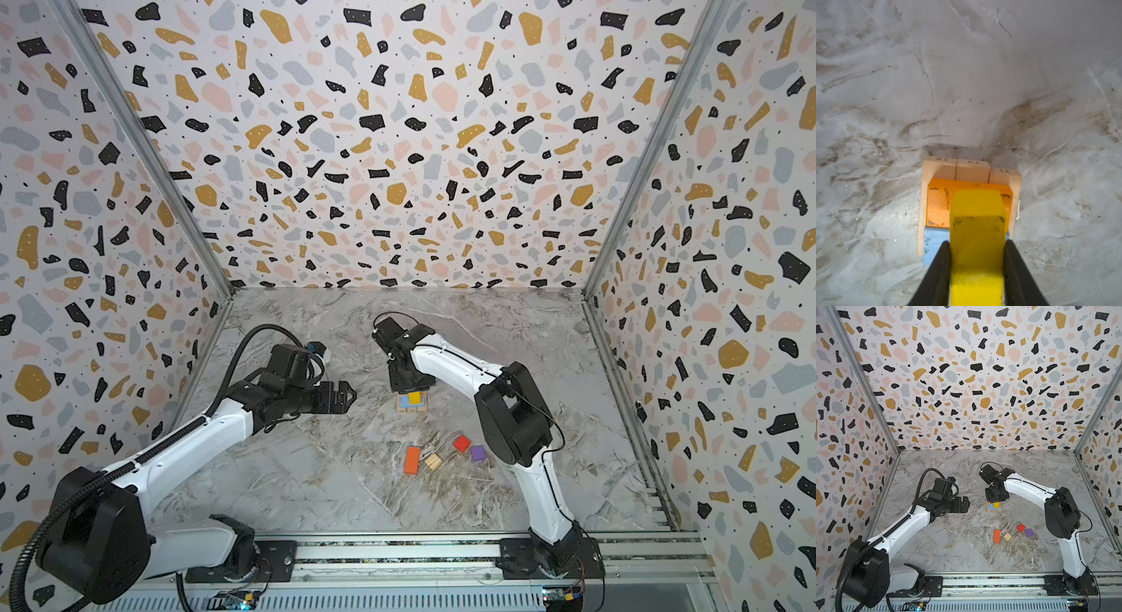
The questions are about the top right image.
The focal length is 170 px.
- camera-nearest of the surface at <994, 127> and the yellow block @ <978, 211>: the yellow block @ <978, 211>
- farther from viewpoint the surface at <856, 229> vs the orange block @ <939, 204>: the surface at <856, 229>
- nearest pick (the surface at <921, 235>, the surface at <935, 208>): the surface at <935, 208>
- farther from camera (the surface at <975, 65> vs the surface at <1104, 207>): the surface at <1104, 207>
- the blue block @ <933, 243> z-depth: 0.122 meters
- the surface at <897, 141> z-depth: 0.138 meters
